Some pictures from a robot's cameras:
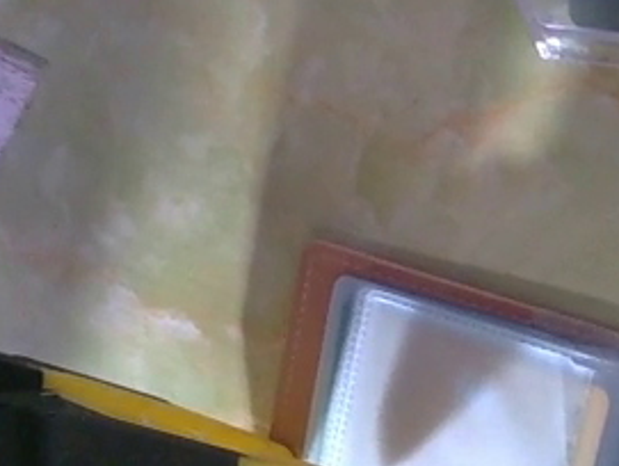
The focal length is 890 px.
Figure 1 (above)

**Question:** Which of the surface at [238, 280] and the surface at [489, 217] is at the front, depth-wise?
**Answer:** The surface at [489, 217], I think.

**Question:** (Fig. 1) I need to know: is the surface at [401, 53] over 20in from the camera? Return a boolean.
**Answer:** false

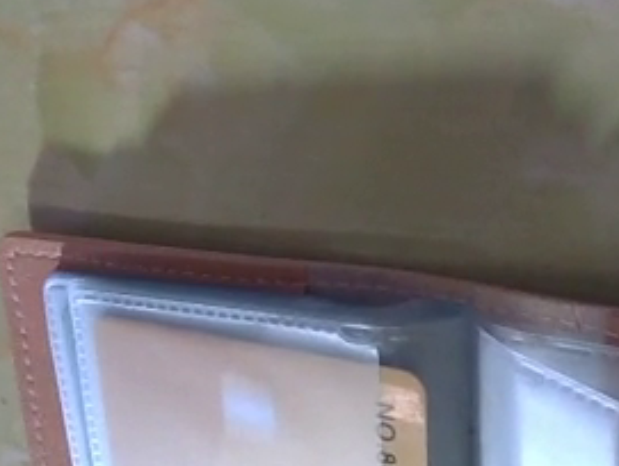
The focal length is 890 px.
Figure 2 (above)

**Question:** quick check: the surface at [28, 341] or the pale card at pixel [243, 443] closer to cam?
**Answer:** The pale card at pixel [243, 443] is nearer the lens.

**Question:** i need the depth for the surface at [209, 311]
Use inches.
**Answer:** I'd say 4.9in.

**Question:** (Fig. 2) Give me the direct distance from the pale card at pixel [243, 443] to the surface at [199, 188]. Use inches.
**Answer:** My estimate is 1.5in.

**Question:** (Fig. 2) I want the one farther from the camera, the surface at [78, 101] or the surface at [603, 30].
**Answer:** The surface at [78, 101] sits farther back.

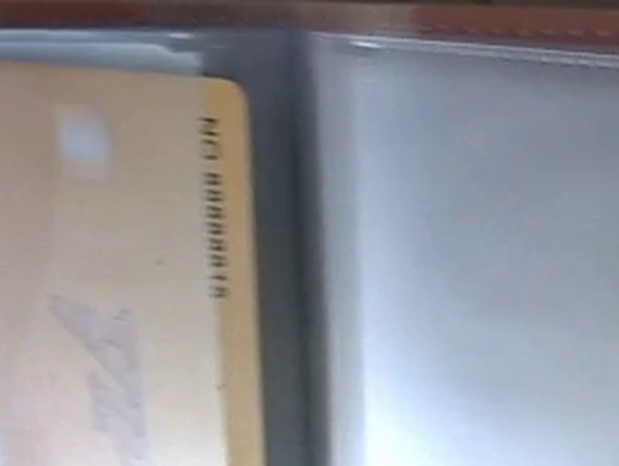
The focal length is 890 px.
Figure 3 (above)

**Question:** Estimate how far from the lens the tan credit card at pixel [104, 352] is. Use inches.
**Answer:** 5.3in.

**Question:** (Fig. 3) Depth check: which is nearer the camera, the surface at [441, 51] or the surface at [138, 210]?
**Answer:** The nearer one is the surface at [441, 51].

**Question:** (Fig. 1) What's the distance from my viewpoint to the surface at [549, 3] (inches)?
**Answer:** Somewhere near 6.6in.

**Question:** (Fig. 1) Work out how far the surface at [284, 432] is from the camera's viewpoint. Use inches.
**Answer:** Its depth is about 8.6in.

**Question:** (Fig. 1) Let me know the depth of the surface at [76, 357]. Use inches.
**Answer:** The camera is 10.5in from the surface at [76, 357].

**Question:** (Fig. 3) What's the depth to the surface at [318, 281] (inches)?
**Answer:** About 4.8in from the camera.

